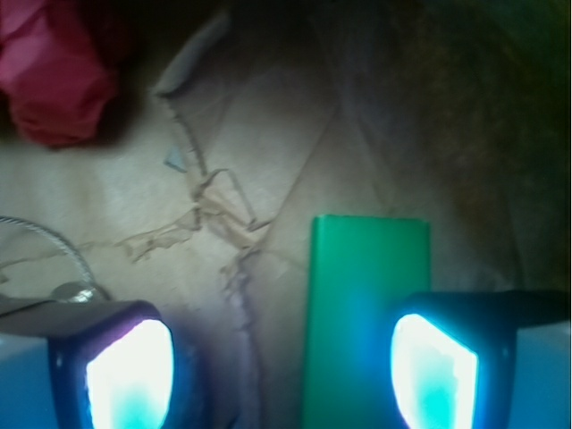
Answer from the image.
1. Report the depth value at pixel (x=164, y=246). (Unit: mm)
approximately 88 millimetres
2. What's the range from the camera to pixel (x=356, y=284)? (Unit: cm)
approximately 7.6 centimetres
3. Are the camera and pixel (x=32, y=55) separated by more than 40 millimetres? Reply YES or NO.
YES
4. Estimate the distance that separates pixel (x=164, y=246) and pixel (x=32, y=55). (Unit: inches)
approximately 2.3 inches
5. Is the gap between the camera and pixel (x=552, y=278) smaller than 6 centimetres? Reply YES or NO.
NO
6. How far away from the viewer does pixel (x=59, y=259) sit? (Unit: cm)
approximately 8.4 centimetres
